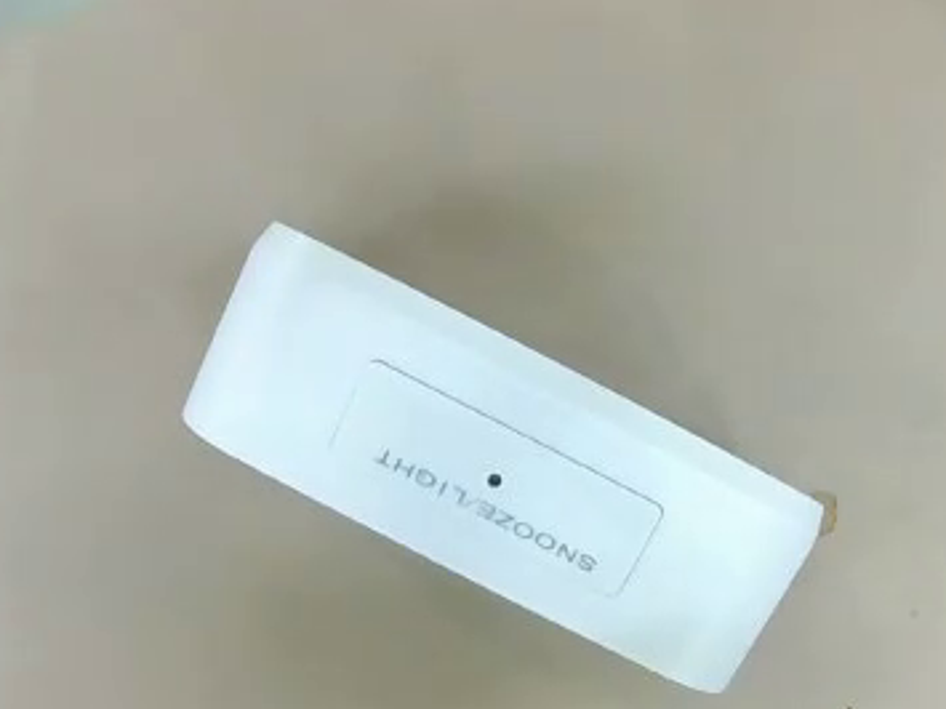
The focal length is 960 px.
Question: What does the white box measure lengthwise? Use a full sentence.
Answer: Measured end to end, the white box is approximately 5.2 inches.

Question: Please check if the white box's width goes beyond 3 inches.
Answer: No

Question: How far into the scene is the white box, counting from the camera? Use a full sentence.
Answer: The photo places the white box at a depth of 7.6 inches.

